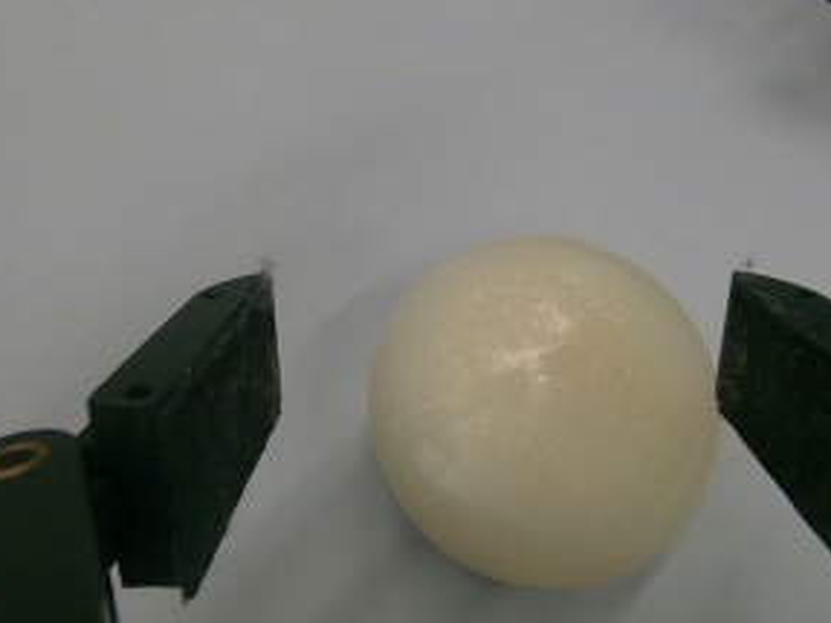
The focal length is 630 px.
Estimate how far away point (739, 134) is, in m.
0.19
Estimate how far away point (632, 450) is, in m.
0.11
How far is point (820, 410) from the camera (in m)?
0.08
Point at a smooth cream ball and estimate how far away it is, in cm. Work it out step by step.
Location: (548, 421)
Edges: (542, 239), (542, 586)
Apparent size = 586 − 239 = 347 px
Real size ≈ 6.6 cm
Depth = focal length × real size ÷ apparent size = 630 × 6.6 ÷ 347 = 12.0 cm
